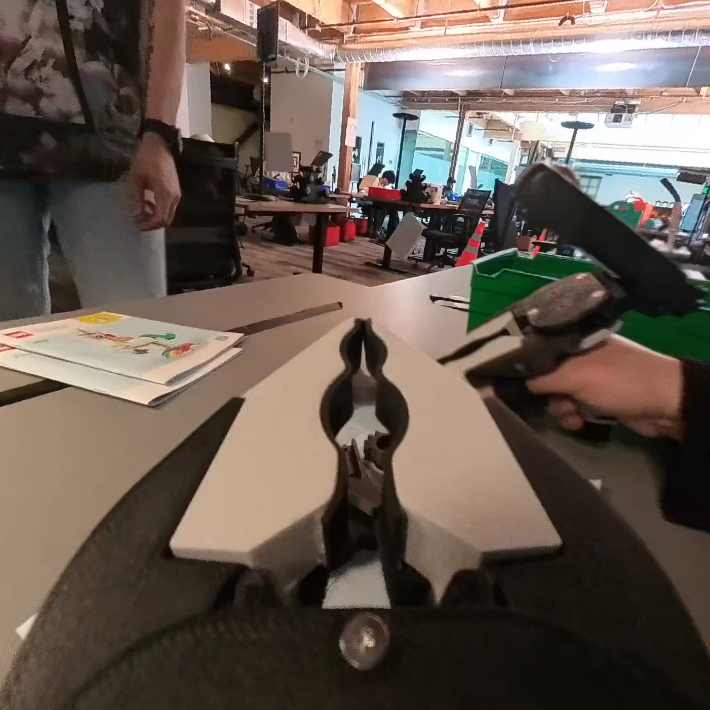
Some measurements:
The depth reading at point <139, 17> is 26 inches.
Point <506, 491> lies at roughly 3 inches from the camera.
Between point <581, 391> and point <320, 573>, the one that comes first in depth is point <320, 573>.
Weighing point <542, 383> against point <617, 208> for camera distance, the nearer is point <542, 383>.
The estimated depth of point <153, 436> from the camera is 11 inches.
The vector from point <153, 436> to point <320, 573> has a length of 6 inches.
